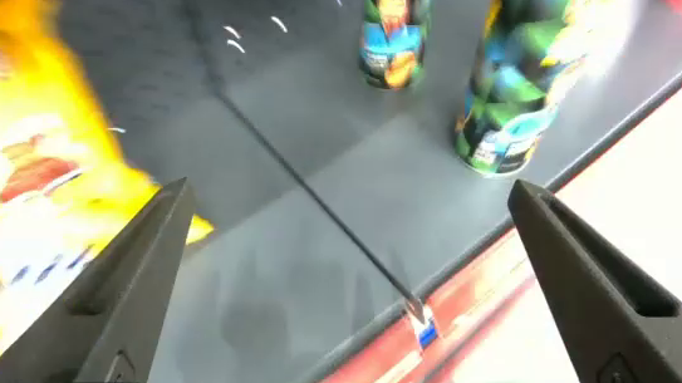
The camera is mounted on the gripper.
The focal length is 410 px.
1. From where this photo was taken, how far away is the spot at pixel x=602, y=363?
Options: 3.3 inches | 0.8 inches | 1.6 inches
3.3 inches
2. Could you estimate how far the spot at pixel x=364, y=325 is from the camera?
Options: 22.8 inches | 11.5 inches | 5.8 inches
11.5 inches
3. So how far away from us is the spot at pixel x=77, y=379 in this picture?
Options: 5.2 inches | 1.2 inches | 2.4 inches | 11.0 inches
2.4 inches
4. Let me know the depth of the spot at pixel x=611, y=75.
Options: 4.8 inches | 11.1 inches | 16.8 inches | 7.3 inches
16.8 inches
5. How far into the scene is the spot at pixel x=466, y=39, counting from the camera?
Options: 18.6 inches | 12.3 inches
18.6 inches
